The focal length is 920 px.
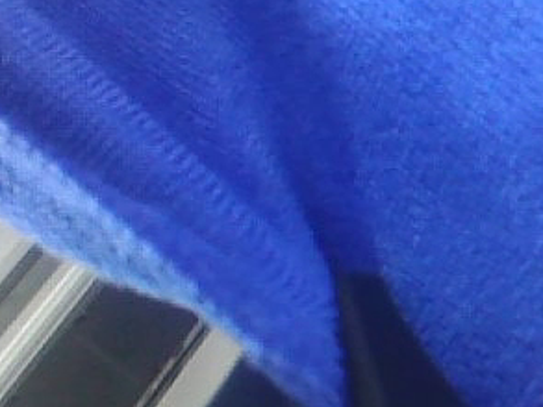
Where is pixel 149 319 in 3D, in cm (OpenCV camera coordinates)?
(-4.7, 4.4, 36.6)

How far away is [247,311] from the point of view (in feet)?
0.33

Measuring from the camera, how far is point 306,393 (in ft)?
0.30

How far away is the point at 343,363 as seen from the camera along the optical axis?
0.10 m

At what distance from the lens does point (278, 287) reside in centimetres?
10.5

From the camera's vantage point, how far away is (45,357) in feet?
1.17

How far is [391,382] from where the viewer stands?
0.09 metres

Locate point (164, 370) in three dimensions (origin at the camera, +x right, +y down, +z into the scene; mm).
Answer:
(-40, 62, 357)

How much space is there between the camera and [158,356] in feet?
1.18

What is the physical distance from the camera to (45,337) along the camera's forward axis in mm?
355

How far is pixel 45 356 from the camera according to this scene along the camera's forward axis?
1.165 feet

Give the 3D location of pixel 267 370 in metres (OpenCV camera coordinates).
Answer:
(0.000, 0.016, 0.094)
